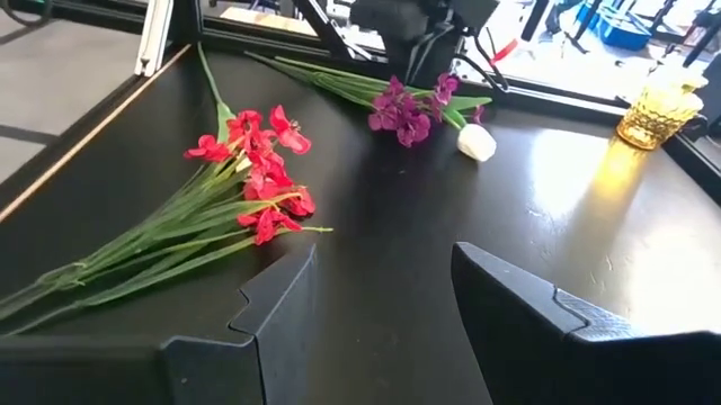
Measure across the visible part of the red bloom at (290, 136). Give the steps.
Physical size ≈ 3.8 cm
Opposite edges: (271, 110), (303, 153)
Apparent size = √((303 − 271)² + (153 − 110)²) = 54 px
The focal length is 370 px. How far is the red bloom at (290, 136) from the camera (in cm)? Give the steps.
Depth = focal length × physical size / apparent size = 370 × 3.8 / 54 = 26.0 cm
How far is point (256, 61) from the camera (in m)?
0.514
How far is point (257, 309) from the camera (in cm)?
6.5
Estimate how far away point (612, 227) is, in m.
0.372
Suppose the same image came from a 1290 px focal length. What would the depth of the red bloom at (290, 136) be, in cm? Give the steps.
Depth = focal length × physical size / apparent size = 1290 × 3.8 / 54 = 90.8 cm
